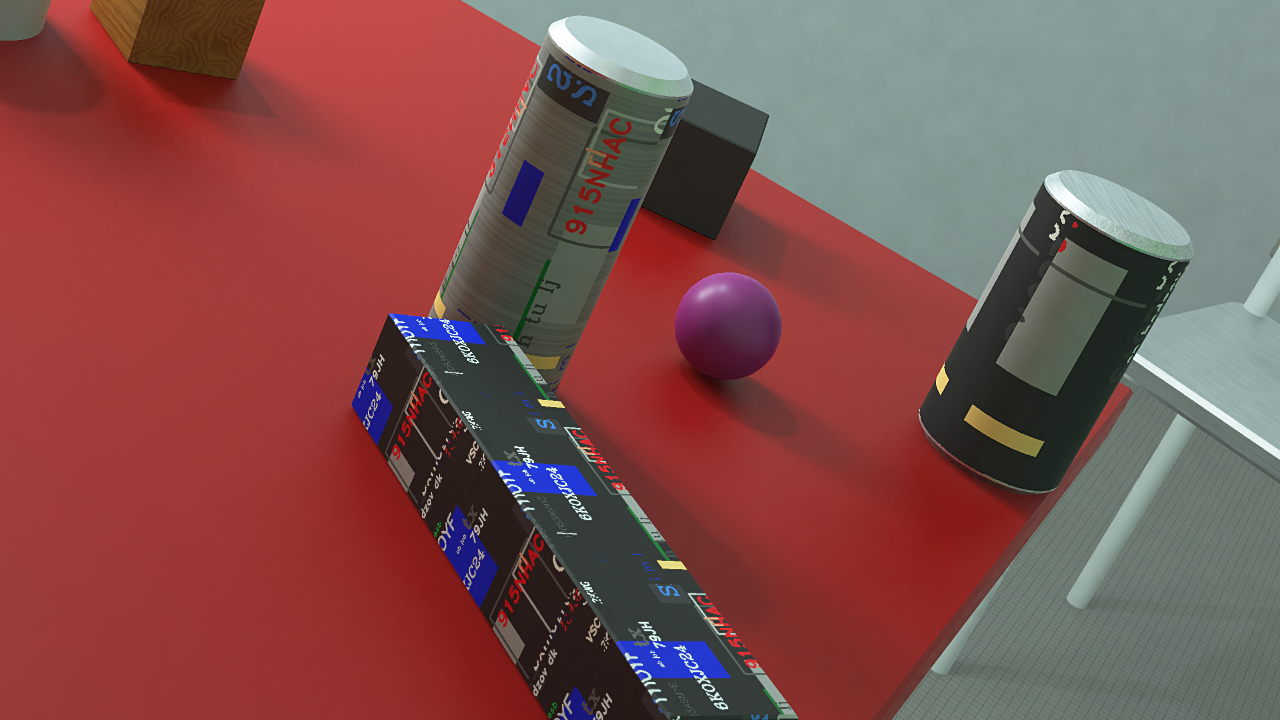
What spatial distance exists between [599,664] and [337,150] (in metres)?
0.372

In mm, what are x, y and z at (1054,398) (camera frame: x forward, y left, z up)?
(836, -166, -15)

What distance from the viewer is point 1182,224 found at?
3516mm

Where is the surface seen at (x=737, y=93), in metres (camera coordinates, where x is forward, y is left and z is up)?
(3.346, -0.156, 0.427)

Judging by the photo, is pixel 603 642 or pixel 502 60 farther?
pixel 502 60

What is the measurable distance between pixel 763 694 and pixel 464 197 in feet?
1.228

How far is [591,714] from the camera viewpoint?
1.884ft

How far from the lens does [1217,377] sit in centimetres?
229.0

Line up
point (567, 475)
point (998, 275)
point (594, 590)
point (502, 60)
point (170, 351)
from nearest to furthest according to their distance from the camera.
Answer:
point (594, 590) → point (567, 475) → point (170, 351) → point (998, 275) → point (502, 60)

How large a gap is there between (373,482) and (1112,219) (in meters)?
0.321

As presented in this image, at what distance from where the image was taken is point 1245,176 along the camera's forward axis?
3483 millimetres

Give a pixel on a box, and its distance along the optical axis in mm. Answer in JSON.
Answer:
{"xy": [706, 161], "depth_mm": 957}

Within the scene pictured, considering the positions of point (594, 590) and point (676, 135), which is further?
point (676, 135)

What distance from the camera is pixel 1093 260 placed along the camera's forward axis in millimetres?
812

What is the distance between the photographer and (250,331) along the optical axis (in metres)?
0.715

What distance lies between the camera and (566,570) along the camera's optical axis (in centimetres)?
59.0

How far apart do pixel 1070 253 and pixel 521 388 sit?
0.255 metres

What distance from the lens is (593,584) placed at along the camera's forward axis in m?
0.588
